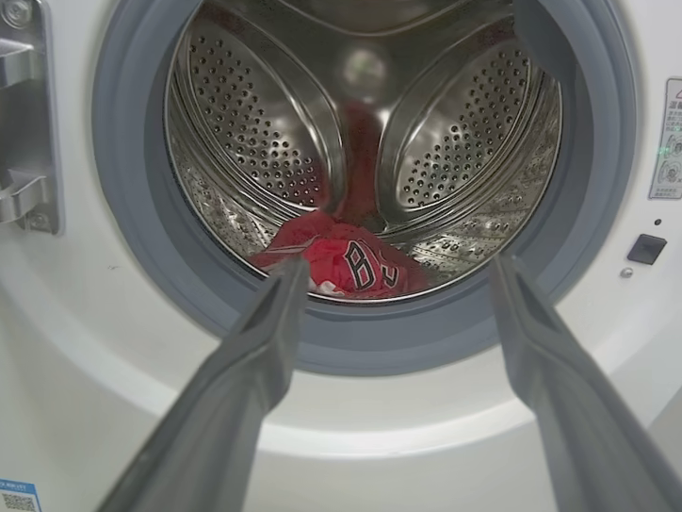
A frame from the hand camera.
(1) Tell me how far into the scene the surface at (69, 169) sits, measured from the camera.
[1] 31.1 cm
[2] 16.3 cm
[3] 59.0 cm
Solution: 1
(2) Compare the depth of the surface at (465, 336) and the surface at (467, 465). Which is farther?
[1] the surface at (467, 465)
[2] the surface at (465, 336)
Solution: 1
(3) Work out how far the surface at (464, 156) is from the camera's viewpoint.
[1] 21.9 cm
[2] 39.0 cm
[3] 69.6 cm
[4] 12.3 cm
Solution: 3
(4) Please report the distance between the lens and the surface at (306, 60).
[1] 62.0 cm
[2] 43.5 cm
[3] 30.5 cm
Solution: 1
(5) The surface at (558, 248) is how far from the camera?
[1] 19.6 cm
[2] 55.4 cm
[3] 33.0 cm
[4] 93.2 cm
Solution: 3
(6) Say the depth of the surface at (497, 185).
[1] 68.5 cm
[2] 36.3 cm
Solution: 1
